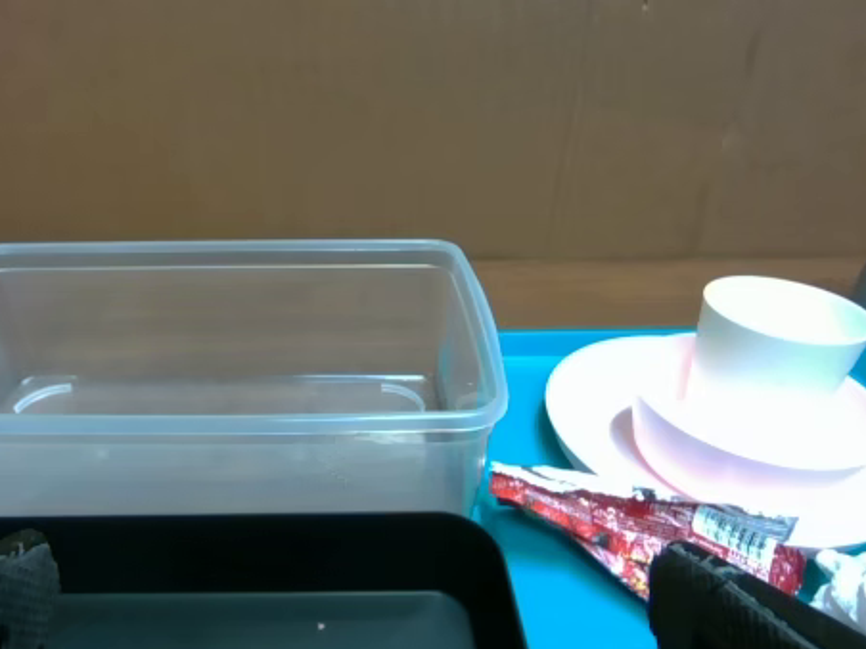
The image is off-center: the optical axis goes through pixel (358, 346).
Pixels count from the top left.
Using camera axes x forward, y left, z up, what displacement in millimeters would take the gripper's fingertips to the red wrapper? [186, -120, -45]
